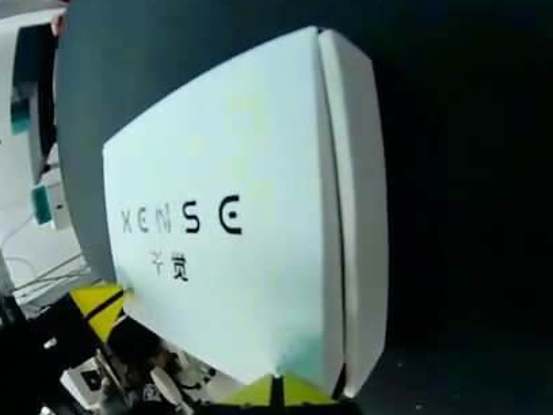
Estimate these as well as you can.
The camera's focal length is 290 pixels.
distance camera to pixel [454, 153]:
93 mm
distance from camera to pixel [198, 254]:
127 mm
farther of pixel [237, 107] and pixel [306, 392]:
pixel [237, 107]
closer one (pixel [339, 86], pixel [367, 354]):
pixel [339, 86]
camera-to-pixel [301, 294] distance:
92 mm
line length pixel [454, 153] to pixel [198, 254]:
118 mm
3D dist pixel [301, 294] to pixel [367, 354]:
46 mm
